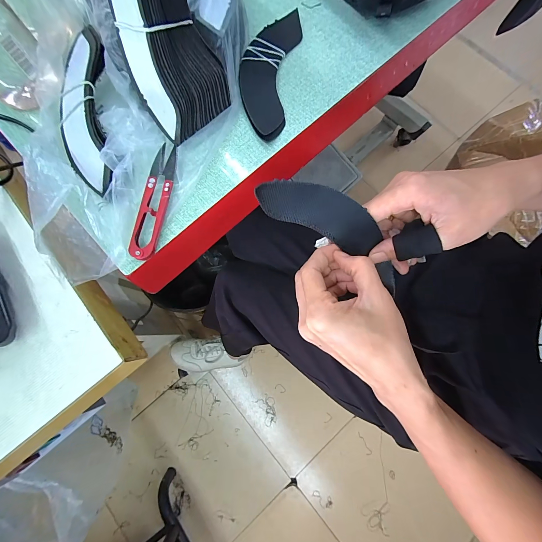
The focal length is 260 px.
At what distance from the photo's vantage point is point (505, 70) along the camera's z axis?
141.9cm

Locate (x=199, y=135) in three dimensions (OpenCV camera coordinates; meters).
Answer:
(-0.072, -0.138, 0.261)

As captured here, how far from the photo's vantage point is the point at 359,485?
2.813 ft

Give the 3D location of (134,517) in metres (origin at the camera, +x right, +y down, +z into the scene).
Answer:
(-0.441, 0.798, 0.831)

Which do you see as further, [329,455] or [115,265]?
[329,455]

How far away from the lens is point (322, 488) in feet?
2.79

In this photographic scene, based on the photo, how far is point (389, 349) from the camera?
0.634 ft

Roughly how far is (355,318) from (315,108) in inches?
9.10

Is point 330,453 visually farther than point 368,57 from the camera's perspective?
Yes

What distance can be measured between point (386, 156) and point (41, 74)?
3.972 feet

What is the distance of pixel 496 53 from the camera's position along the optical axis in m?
1.36

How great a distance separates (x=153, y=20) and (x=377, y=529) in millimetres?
1283

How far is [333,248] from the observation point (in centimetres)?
24.0

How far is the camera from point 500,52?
1.37 meters

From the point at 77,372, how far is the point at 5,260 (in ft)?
0.40

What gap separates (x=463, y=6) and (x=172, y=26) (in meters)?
0.38

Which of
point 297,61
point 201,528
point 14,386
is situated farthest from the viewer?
point 201,528

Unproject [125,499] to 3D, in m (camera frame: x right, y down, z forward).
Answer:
(-0.479, 0.754, 0.849)

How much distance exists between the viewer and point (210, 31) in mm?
244

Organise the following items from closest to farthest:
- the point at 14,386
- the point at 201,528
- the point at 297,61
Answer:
the point at 14,386, the point at 297,61, the point at 201,528

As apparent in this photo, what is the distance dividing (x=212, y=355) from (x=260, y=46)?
0.72m

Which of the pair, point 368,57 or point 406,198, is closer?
point 406,198

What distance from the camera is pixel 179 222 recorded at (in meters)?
0.25
